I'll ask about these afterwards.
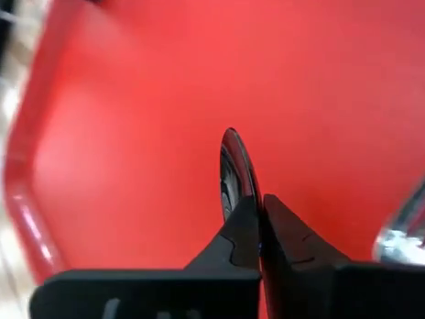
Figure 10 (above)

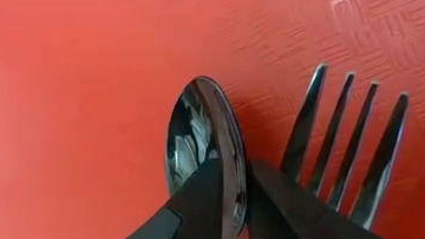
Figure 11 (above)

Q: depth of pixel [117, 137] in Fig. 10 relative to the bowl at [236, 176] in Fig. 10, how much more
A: Depth difference is 148 millimetres.
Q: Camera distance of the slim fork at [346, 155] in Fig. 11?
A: It's roughly 105 millimetres from the lens.
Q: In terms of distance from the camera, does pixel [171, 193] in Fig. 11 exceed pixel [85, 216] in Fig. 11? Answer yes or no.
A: no
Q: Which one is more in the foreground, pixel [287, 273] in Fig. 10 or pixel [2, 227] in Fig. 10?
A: It looks like pixel [287, 273] in Fig. 10 is nearer.
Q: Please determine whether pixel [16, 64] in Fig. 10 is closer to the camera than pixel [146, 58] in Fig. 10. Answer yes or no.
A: no
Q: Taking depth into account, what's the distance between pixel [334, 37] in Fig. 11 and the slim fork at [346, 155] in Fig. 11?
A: Straight line: 33 millimetres.
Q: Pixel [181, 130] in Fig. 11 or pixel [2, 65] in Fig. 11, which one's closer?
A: Closer: pixel [181, 130] in Fig. 11
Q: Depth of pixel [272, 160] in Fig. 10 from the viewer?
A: Roughly 162 millimetres.
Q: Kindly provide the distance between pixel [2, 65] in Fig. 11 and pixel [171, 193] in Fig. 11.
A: The distance is about 125 millimetres.
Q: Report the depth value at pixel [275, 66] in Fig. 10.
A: Approximately 167 millimetres.
